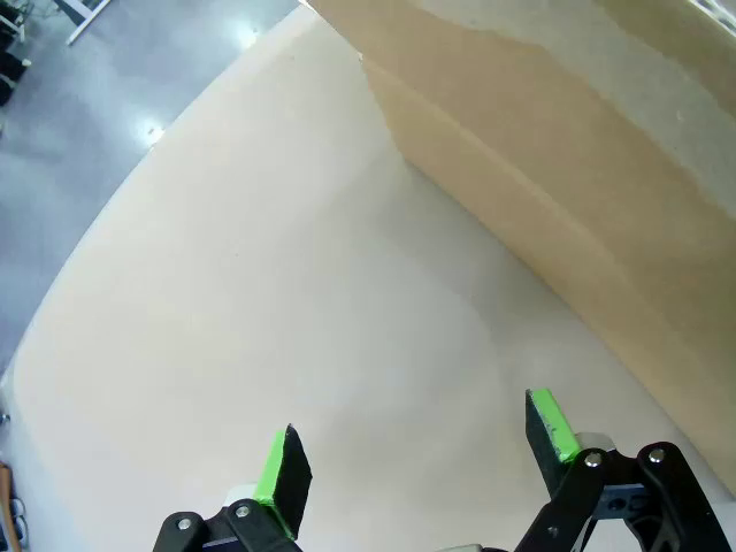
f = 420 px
(1) What depth does the camera see the spot at <400, 286> at? Use a full sentence.
Solution: The depth of the spot at <400, 286> is 25.0 cm.
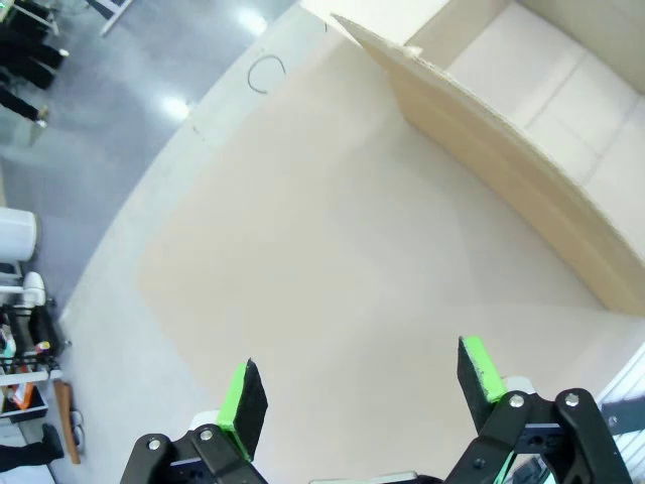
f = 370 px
(2) What depth does the camera see the spot at <16, 376> at? Use a full sentence.
Solution: The depth of the spot at <16, 376> is 165.6 cm.
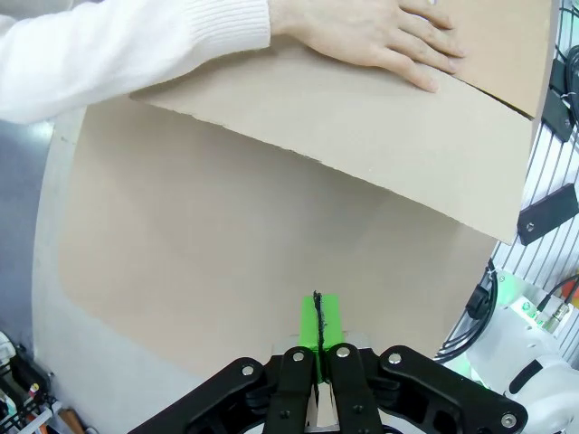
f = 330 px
(3) What depth does the camera see the spot at <107, 409> at? Use a full sentence.
Solution: The depth of the spot at <107, 409> is 162.5 cm.
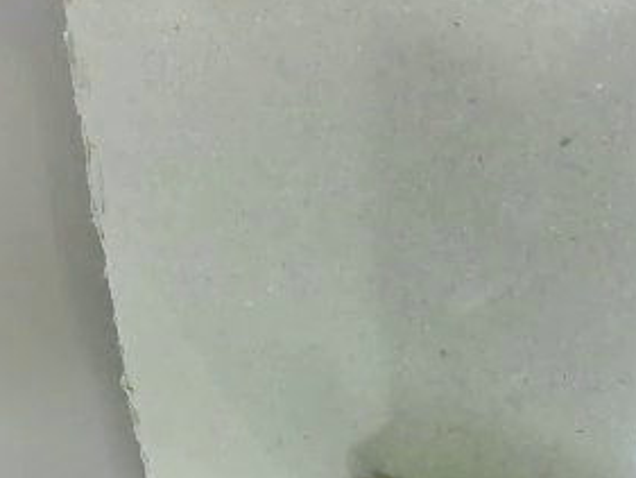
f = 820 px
(4) What depth does the camera see the spot at <494, 175> at? Use a full sentence.
Solution: The depth of the spot at <494, 175> is 11.9 cm.
